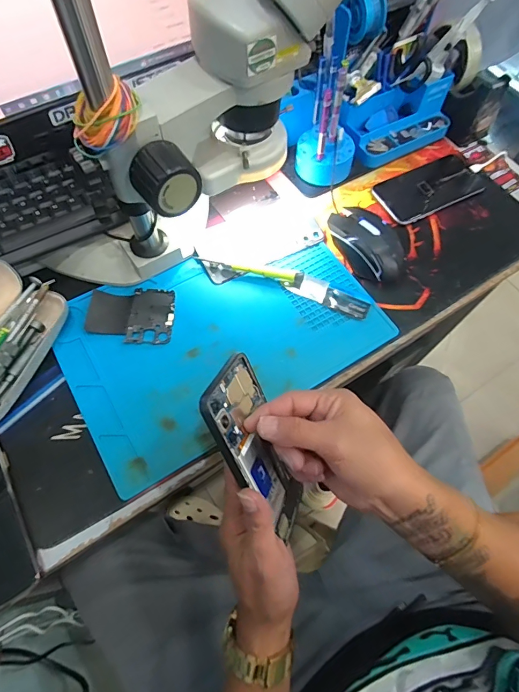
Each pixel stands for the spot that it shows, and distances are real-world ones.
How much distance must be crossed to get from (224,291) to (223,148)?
0.494 ft

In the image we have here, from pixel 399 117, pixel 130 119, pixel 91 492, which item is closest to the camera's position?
pixel 130 119

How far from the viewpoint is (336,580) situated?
49.3cm

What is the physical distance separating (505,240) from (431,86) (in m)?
0.23

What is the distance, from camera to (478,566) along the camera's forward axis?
31.6cm

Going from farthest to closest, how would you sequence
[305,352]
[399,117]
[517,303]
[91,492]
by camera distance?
[517,303]
[399,117]
[305,352]
[91,492]

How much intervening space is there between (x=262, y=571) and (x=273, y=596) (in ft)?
0.08

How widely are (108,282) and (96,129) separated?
7.22 inches

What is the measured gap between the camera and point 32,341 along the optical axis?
42.1 centimetres

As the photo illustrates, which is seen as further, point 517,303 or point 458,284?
point 517,303

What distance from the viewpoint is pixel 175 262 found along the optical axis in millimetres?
480

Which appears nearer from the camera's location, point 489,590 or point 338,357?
point 489,590

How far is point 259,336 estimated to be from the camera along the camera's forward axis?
1.489 feet

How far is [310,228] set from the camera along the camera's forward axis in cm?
51.4

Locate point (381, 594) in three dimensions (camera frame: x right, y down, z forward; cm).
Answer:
(14.0, 28.5, 46.1)

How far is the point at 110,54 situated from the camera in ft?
1.35

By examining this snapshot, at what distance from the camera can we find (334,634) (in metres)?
0.43

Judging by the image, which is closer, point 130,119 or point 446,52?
point 130,119

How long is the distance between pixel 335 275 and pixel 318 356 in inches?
4.29

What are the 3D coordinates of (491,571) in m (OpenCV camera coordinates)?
(0.183, 0.177, 0.317)

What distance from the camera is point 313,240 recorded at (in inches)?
19.95

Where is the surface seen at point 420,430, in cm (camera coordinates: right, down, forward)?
(23.7, 12.5, 59.2)

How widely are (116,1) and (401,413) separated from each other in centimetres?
60.6
